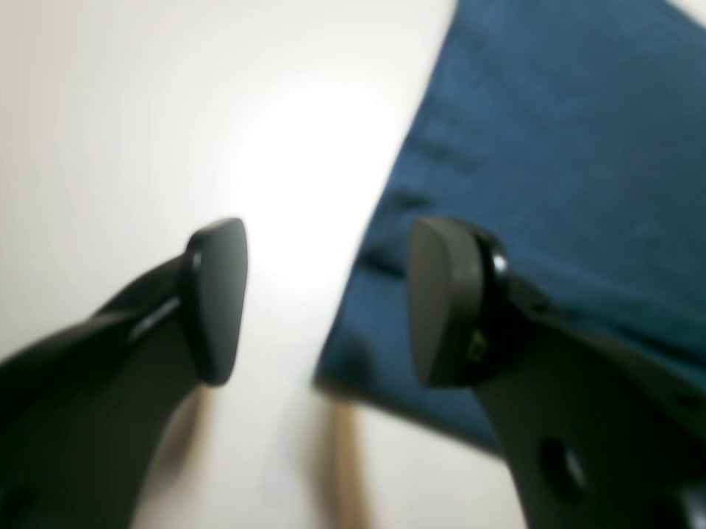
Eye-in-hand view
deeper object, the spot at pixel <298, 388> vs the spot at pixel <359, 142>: the spot at pixel <359, 142>
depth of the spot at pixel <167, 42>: 211 mm
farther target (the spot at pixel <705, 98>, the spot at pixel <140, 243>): the spot at pixel <705, 98>
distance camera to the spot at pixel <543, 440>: 73 mm
